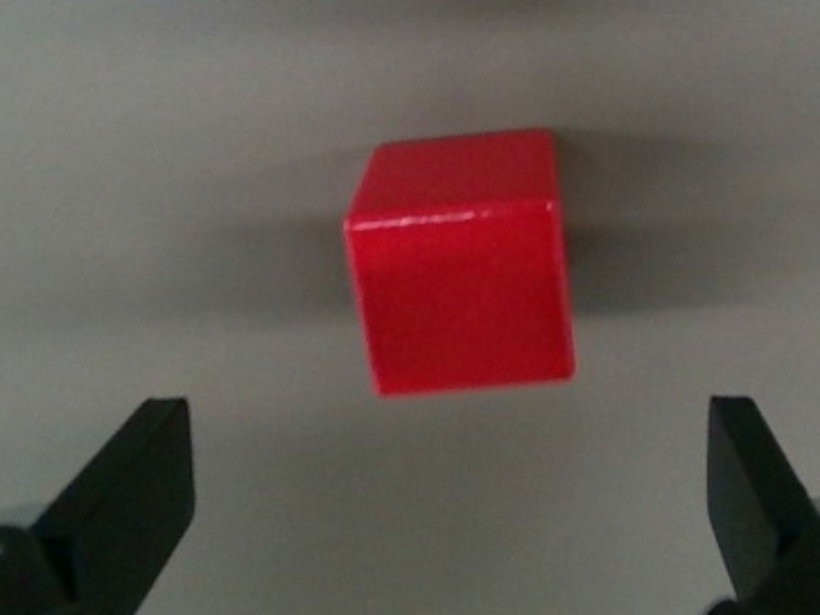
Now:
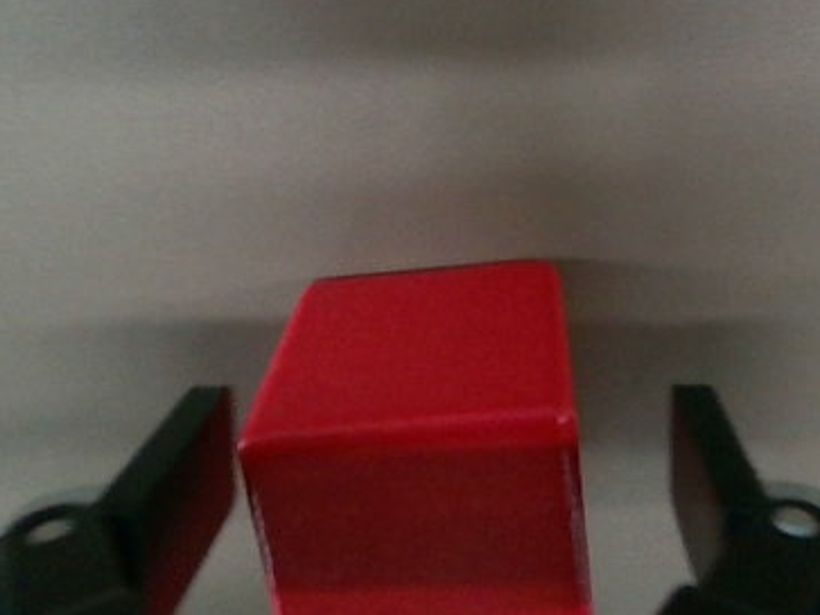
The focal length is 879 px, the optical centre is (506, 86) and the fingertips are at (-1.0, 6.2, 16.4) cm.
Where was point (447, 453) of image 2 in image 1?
[477, 229]
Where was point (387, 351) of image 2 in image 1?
[435, 179]
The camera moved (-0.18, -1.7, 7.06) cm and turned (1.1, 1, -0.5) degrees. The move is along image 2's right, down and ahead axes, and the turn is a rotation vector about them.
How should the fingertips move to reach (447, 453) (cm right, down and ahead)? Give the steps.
Same point in image 1: (477, 229)
Lens distortion: small
With the camera's turn undone = (477, 229) rotated by (-1.1, -1, 0.5) degrees = (460, 246)
Shift in y = 246 - 453 = -207 px
Pixels from centre = 246 - 86 = 160 px
Depth = (focal length * move down - pixels from centre * move ahead) / shift = (879 * (-1.7) - 160 * 7.06) / (-207) = (-1494.3 - 1129.6) / (-207) = -2623.9 / (-207) = 12.7 cm
Right of the camera = (x - centre x) * depth / focal length = (447 - 506) * 12.7 / 879 = -0.9 cm
Down from the camera = (y - centre y) * depth / focal length = (453 - 86) * 12.7 / 879 = 5.3 cm
Offset = (right, down, depth) - fingertips = (-0.9, 5.3, 12.7) - (-1.0, 6.2, 16.4) = (0.1, -0.9, -3.7) cm
If I closed now, would that point be between the fingertips? maybe
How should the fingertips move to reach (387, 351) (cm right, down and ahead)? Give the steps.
Same point in image 1: (435, 179)
Lens distortion: small
With the camera's turn undone = (435, 179) rotated by (-1.1, -1, 0.5) degrees = (418, 196)
Shift in y = 196 - 351 = -155 px
Pixels from centre = 196 - 86 = 110 px
Depth = (focal length * move down - pixels from centre * move ahead) / shift = (879 * (-1.7) - 110 * 7.06) / (-155) = (-1494.3 - 776.6) / (-155) = -2270.9 / (-155) = 14.7 cm
Right of the camera = (x - centre x) * depth / focal length = (387 - 506) * 14.7 / 879 = -2.0 cm
Down from the camera = (y - centre y) * depth / focal length = (351 - 86) * 14.7 / 879 = 4.4 cm
Offset = (right, down, depth) - fingertips = (-2.0, 4.4, 14.7) - (-1.0, 6.2, 16.4) = (-1.0, -1.8, -1.7) cm
If I closed now, would that point be between the fingertips? no
